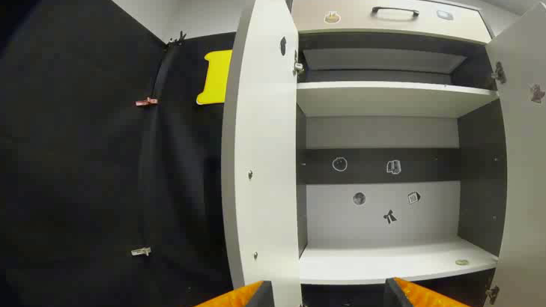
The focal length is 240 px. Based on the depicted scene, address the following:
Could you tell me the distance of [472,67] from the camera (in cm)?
46.0

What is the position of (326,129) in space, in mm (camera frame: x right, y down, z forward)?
(164, -87, 723)

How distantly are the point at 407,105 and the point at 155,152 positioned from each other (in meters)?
1.01

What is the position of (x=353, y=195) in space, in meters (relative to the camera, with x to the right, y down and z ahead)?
(0.240, 0.144, 0.675)

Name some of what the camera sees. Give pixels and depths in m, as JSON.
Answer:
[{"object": "shoe cabinet", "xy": [386, 264], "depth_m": 0.442}, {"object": "dark handle", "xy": [395, 10], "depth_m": 0.468}]

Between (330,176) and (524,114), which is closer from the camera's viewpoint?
(524,114)

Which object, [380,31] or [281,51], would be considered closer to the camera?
[281,51]

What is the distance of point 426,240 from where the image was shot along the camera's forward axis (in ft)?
1.84

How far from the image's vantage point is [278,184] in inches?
13.78

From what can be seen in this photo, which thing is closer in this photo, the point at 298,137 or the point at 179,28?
the point at 298,137

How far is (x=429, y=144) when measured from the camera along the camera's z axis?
630 mm

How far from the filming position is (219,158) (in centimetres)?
104.2

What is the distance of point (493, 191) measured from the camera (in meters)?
0.38

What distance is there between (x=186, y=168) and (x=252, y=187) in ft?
2.80

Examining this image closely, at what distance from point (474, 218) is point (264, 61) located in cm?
67.4

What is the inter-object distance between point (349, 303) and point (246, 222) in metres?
0.56

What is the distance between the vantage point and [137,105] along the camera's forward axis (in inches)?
37.93

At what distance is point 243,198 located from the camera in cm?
22.5
